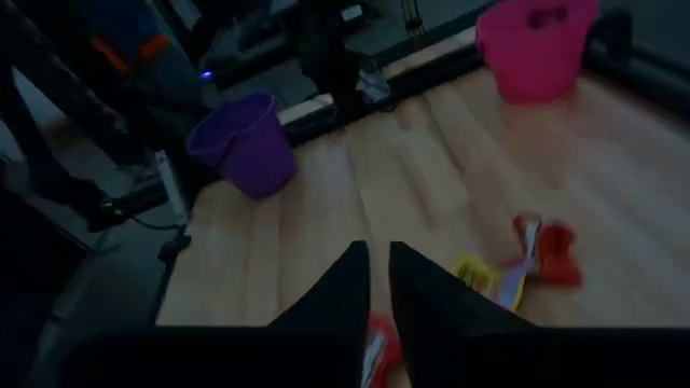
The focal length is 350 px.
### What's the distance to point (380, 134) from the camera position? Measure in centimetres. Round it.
62 centimetres

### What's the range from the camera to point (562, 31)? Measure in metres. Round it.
0.44 metres

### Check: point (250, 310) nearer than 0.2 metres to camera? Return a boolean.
false

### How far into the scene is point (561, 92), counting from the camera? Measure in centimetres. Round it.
51 centimetres

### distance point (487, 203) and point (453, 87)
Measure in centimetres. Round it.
30 centimetres

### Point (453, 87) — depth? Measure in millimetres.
639 millimetres

